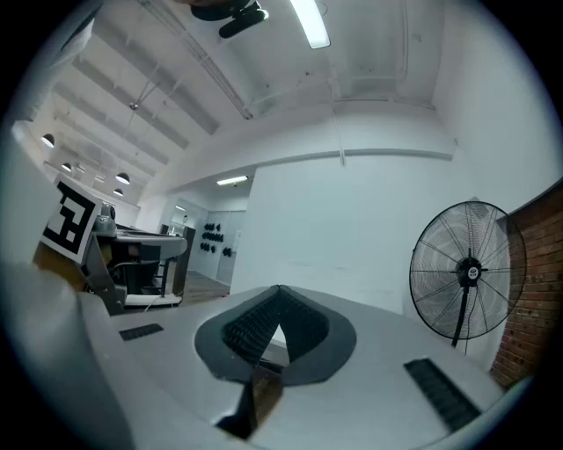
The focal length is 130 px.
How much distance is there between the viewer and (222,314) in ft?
0.209

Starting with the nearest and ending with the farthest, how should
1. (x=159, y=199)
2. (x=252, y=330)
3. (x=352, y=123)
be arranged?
(x=252, y=330)
(x=352, y=123)
(x=159, y=199)

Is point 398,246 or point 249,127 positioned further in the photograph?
point 249,127

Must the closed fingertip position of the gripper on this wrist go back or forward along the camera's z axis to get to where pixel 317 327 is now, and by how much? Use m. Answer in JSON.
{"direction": "back", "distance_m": 0.041}

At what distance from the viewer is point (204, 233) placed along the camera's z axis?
14.795ft

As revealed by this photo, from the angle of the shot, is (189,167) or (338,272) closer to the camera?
(338,272)

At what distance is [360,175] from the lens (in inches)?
43.09

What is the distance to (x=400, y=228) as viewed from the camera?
830 mm

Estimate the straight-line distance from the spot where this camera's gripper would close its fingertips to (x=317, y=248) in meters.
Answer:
1.014

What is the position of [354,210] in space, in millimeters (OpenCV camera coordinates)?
(617, -98, 1028)

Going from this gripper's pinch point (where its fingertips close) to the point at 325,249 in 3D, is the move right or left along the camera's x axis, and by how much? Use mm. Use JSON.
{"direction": "right", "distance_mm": 360}

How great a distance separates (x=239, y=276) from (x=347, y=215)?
1173 millimetres

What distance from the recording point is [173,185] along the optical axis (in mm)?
2812

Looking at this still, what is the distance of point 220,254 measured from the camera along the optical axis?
153.98 inches

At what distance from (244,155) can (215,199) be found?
3.231 m

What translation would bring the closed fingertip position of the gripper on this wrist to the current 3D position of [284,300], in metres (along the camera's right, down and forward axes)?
(0.009, 0.009, -0.011)

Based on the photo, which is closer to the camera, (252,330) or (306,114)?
(252,330)

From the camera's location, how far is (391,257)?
0.808 metres

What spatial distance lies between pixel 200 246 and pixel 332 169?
4999 mm

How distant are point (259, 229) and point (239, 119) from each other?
2539 millimetres

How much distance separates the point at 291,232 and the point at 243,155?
4.688ft

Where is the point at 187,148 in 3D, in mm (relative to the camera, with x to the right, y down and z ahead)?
(-2911, -2307, 3294)

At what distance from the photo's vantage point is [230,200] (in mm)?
4132

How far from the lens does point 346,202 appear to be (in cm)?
107.8

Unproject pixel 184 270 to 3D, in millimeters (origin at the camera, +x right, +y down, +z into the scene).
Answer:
(-1590, 789, 1814)

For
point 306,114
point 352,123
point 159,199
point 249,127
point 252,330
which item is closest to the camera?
point 252,330

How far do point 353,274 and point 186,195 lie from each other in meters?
5.076
